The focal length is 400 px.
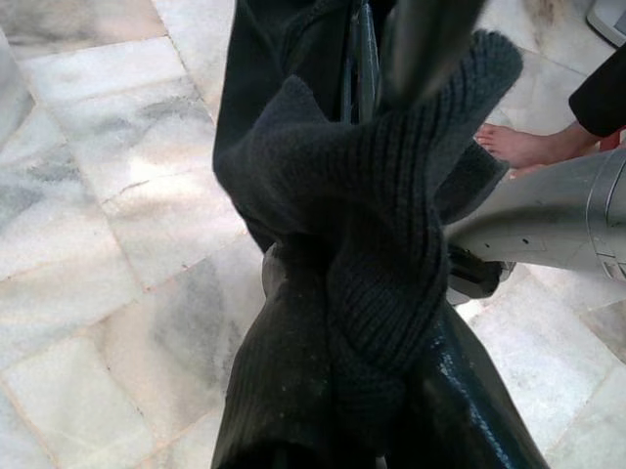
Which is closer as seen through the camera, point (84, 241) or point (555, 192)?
point (555, 192)

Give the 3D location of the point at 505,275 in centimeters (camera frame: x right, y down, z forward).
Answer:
(20.3, 4.4, 42.4)

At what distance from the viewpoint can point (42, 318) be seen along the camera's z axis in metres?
0.692

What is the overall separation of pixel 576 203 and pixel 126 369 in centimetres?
70.7

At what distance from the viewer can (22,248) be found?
0.719m

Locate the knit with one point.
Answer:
(362, 253)

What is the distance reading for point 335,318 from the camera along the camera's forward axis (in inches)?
2.38

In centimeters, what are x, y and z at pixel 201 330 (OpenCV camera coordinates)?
(-21.0, 17.6, 72.1)

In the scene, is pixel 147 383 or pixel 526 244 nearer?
pixel 526 244

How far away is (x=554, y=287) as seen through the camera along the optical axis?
2.726 ft

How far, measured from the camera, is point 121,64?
84.5 centimetres

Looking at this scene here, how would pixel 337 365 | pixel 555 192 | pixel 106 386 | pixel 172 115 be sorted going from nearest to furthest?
pixel 337 365 < pixel 555 192 < pixel 106 386 < pixel 172 115

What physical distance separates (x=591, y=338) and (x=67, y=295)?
3.371ft

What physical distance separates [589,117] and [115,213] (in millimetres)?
954

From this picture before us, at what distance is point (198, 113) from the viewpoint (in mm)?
839

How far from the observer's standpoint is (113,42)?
858mm

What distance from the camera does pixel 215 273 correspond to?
0.752 metres

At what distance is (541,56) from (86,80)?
3.468 ft
